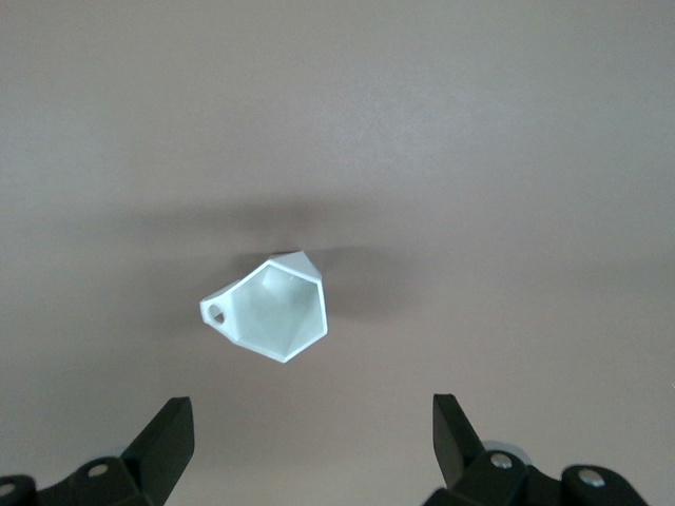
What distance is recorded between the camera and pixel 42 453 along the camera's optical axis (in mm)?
471

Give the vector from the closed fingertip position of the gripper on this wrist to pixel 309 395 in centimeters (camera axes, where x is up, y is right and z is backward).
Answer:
(-9.7, -2.3, -28.9)

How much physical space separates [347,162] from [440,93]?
10.9 cm

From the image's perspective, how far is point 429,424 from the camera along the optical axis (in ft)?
1.507

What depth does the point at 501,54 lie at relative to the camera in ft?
1.241

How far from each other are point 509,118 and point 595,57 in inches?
3.69

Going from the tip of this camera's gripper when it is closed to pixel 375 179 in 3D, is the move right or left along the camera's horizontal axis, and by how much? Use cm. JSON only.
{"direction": "right", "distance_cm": 4.6}

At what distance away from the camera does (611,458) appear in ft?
1.528

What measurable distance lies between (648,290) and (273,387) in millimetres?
414

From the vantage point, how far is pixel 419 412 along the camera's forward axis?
1.497 feet

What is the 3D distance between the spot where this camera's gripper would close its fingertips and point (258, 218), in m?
0.277

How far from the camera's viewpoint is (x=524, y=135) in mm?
394

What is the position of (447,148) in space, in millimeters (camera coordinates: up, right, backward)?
(104, 105, -398)

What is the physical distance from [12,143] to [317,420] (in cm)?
42.4

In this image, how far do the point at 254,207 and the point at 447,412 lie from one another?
1.049 ft

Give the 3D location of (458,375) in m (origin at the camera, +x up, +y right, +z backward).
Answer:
(-0.133, 0.130, -0.447)

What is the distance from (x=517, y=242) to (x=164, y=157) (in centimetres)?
36.5

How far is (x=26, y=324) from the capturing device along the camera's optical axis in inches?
17.19

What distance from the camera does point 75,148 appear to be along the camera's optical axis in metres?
0.399

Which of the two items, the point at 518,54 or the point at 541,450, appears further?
the point at 541,450

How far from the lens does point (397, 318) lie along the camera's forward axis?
43.4cm

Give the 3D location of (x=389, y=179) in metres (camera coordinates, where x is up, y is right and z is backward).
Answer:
(0.074, 0.049, -0.405)

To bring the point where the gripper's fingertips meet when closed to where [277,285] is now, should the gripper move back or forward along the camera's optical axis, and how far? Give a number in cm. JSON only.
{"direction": "forward", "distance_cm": 24.7}

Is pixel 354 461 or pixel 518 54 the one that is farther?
pixel 354 461
